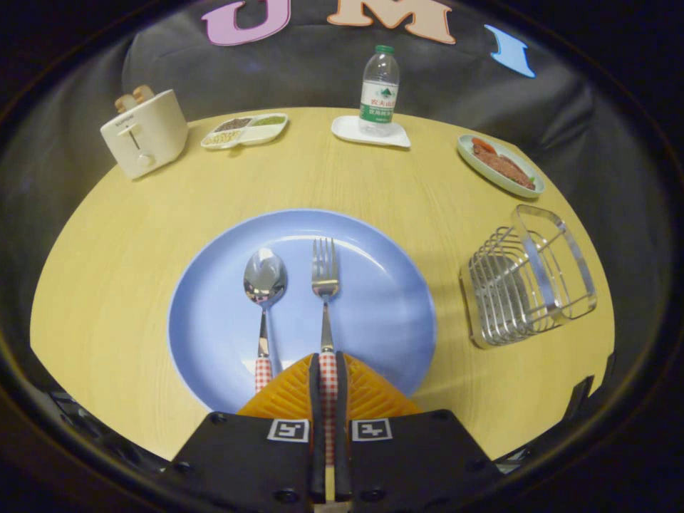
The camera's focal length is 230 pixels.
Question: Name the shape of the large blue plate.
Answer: Round

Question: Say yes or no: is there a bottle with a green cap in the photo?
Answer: Yes

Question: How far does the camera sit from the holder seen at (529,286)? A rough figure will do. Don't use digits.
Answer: Nineteen centimetres

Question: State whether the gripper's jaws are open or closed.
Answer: Closed, or nearly so

